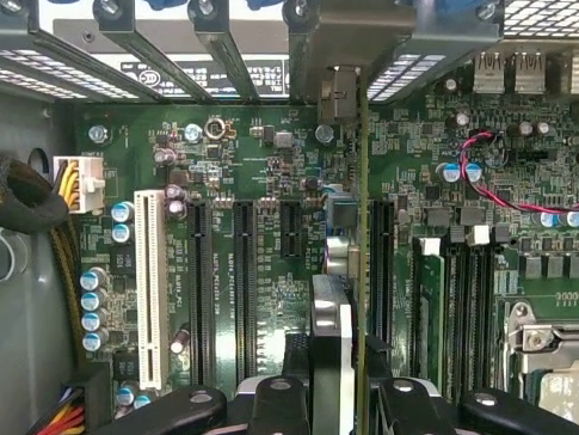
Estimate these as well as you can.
Q: Give the depth of the motherboard at pixel 254,148 relative to the camera. Answer in a sentence.
A: That's 21.1 cm.
Q: From the camera, how far is point 63,182? Tell me briefly.
A: Close to 18.5 cm.
Q: How far off is point 547,203 from whoever took this picture? Tell me briefly.
A: Roughly 21.2 cm from the viewpoint.
Q: Looking at this photo, what's the depth of point 407,167? Answer in a sentence.
A: The camera is 21.1 cm from point 407,167.
